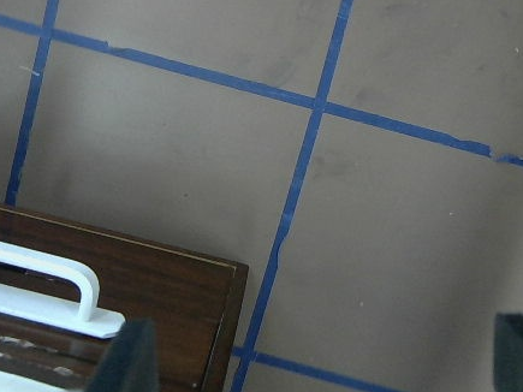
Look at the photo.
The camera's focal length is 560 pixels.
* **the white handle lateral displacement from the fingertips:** 16.7 centimetres left.
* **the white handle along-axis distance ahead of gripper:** 17.9 centimetres.
